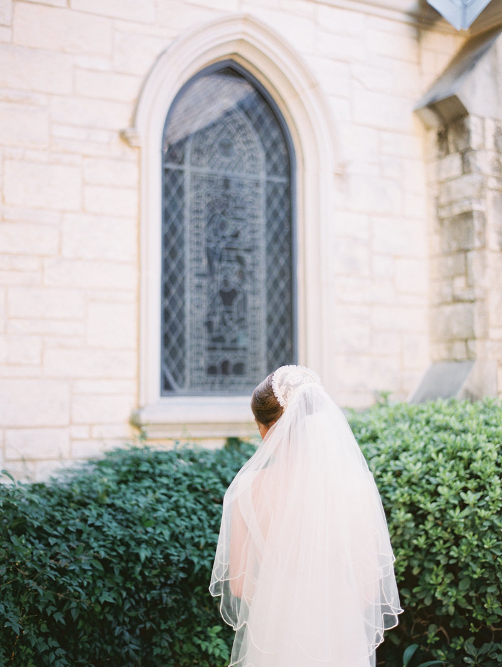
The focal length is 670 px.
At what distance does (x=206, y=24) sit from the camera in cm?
545

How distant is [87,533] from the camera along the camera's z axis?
12.5 ft

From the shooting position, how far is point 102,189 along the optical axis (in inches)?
202

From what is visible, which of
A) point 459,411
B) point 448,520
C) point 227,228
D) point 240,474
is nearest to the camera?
point 240,474

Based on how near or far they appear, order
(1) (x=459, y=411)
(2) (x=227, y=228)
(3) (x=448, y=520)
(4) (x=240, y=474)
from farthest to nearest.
(2) (x=227, y=228) > (1) (x=459, y=411) > (3) (x=448, y=520) > (4) (x=240, y=474)

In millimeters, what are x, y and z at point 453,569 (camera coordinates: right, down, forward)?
(1156, 1348, 3820)

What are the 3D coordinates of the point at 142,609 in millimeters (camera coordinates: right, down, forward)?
(-607, 1547, 3748)

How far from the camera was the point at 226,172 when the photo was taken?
5914 mm

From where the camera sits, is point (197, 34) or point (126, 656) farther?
point (197, 34)

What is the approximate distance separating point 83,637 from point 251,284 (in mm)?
3282

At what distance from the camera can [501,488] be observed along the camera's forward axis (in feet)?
12.0

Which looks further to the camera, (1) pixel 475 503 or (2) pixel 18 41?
(2) pixel 18 41

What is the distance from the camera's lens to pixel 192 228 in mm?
5750

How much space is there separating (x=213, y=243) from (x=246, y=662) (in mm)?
3894

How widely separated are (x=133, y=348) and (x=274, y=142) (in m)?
2.40

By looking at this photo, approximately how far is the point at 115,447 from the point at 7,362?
977mm

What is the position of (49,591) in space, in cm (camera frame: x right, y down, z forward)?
(-103, 132, 342)

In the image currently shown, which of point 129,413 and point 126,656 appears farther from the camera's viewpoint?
point 129,413

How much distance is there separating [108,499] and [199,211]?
2.70 meters

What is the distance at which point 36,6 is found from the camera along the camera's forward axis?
496cm

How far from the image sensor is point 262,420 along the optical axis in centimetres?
268

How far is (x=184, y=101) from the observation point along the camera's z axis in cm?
581

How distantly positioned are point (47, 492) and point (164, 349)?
171cm
